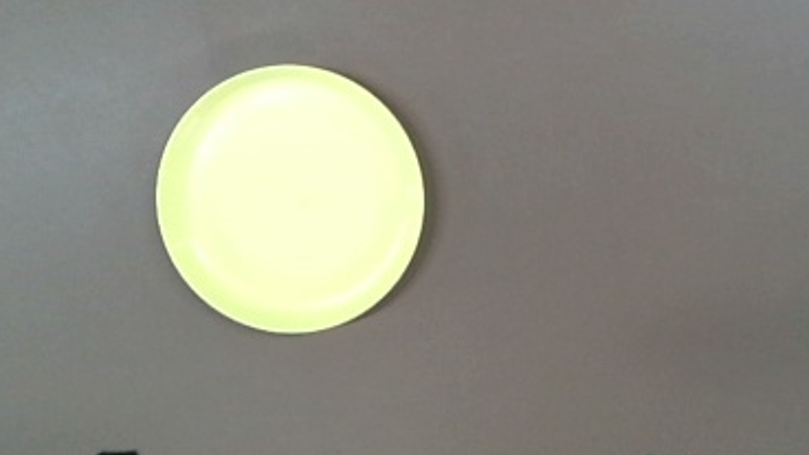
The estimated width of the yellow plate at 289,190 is 0.183 metres.
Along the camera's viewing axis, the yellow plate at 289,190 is 0.592 metres out.
